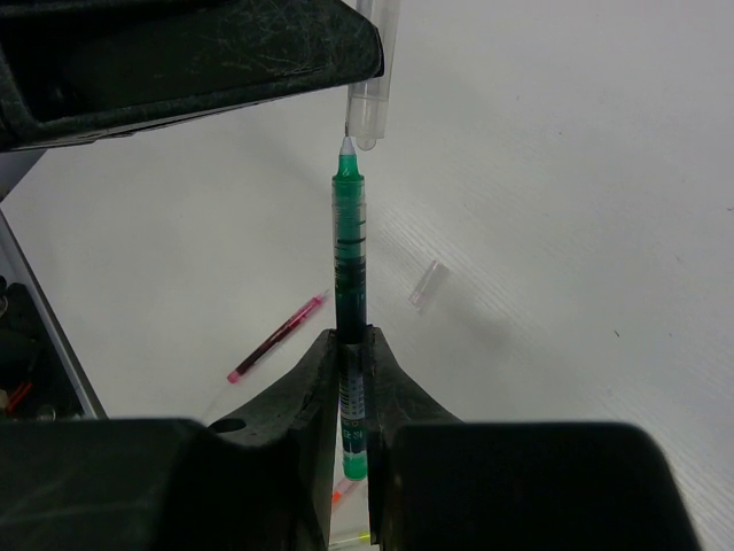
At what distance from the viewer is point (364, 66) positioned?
0.11m

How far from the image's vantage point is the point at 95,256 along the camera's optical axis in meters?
0.52

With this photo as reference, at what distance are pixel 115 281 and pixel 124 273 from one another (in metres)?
0.01

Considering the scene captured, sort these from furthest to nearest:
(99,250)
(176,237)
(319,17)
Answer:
(99,250), (176,237), (319,17)

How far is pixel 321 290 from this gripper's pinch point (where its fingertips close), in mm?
256

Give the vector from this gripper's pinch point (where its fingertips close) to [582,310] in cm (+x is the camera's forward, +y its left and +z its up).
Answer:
(17.6, -15.9, -0.4)

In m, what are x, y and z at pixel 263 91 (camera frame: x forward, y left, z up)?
(0.105, 0.025, 0.044)

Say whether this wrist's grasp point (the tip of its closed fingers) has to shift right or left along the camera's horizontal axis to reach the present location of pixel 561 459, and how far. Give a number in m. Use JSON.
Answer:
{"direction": "right", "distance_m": 0.020}

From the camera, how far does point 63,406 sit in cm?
46.6

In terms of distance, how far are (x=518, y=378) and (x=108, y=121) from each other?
304 mm

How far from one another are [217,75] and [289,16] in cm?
2.1

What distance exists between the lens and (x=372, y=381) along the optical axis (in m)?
0.10

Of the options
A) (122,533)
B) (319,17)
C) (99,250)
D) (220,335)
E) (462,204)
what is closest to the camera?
(122,533)

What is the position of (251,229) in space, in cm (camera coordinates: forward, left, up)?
(44.7, 11.6, 4.9)

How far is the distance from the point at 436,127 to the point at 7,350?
0.49 metres

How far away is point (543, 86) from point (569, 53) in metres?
0.04

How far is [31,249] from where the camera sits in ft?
1.84

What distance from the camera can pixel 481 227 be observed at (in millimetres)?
367

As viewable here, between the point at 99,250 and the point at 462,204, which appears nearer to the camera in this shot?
the point at 462,204

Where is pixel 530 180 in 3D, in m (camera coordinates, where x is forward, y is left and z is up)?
(0.363, -0.129, 0.079)

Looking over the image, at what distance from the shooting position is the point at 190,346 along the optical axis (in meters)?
0.44

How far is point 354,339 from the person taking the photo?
5.53 inches

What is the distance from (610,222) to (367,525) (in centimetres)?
29.0

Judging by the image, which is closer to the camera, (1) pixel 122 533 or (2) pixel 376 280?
(1) pixel 122 533

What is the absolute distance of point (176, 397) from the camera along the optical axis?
428 millimetres

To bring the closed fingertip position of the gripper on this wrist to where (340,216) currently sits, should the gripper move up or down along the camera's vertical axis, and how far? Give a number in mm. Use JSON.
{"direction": "up", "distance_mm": 37}

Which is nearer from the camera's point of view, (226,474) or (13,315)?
(226,474)
